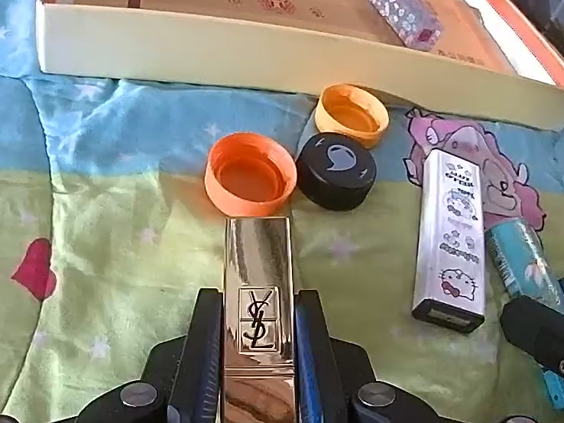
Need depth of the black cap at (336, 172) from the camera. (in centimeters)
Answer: That's 16.7 cm.
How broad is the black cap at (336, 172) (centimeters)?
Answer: That'd be about 2.9 cm.
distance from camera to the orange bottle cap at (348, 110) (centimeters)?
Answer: Roughly 20.1 cm from the viewpoint.
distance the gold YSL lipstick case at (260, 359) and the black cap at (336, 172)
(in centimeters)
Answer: Around 8.0 cm, point to point.
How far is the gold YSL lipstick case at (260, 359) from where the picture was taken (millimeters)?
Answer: About 106 mm from the camera.
